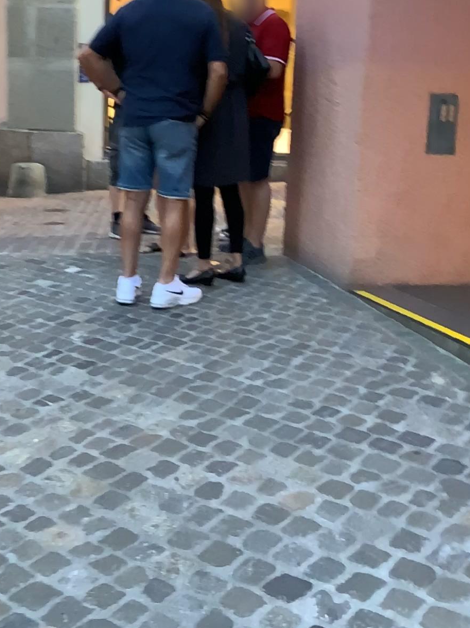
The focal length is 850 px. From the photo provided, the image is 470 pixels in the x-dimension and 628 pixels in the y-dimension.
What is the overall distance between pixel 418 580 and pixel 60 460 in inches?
45.3

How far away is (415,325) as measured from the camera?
3.75 m

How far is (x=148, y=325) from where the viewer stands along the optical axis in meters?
3.84

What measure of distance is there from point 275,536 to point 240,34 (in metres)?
3.07

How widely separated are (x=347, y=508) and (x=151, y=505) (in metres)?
0.54

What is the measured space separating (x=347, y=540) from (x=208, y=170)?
8.78 ft

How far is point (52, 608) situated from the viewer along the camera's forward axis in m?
1.96

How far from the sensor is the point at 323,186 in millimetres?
4698

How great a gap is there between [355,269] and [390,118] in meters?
0.79

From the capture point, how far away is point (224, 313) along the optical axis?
13.1 feet

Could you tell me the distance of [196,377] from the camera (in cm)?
325

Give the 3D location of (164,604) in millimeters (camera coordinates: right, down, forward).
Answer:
(-163, 660, 1972)

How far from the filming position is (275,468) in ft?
8.44

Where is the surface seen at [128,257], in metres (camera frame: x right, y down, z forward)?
(-0.54, -0.28, 4.28)

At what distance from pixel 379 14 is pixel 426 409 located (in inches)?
85.8

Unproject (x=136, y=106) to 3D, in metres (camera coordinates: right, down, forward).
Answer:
(-0.47, -0.99, 4.00)

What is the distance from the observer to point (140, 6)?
3.93 meters

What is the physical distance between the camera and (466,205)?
15.0ft
